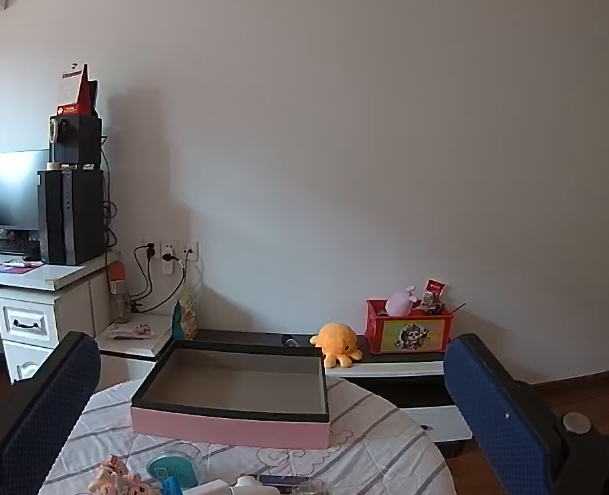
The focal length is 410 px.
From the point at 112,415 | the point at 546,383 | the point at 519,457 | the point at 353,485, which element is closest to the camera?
the point at 519,457

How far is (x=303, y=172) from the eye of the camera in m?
1.681

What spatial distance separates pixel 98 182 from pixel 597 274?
245.0 cm

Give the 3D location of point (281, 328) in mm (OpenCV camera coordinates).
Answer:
(-96, 350, 1769)

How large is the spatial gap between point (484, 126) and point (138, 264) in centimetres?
165.4

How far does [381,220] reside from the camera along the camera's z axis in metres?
1.714

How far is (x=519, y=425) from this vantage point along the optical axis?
7.7 cm

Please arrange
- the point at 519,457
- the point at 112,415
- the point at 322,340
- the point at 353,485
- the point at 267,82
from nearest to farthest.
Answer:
the point at 519,457 < the point at 353,485 < the point at 112,415 < the point at 322,340 < the point at 267,82

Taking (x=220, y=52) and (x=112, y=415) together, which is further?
(x=220, y=52)

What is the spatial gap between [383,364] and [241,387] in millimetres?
910

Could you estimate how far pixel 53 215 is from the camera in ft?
4.387

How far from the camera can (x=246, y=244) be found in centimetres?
171.6

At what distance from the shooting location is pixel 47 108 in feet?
5.276

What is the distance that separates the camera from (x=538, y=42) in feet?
5.291

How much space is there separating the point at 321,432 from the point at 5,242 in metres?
1.799

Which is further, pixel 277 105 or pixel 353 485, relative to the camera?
pixel 277 105

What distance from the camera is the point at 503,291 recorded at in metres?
1.769

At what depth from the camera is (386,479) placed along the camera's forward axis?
45.6 centimetres

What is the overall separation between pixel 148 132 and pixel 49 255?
0.677m

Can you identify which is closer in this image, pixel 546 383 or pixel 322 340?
pixel 322 340

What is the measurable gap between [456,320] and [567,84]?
4.249 ft

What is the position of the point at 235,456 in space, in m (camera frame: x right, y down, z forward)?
(-0.087, 0.284, 0.501)

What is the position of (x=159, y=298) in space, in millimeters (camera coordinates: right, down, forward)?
(-630, 227, 1718)
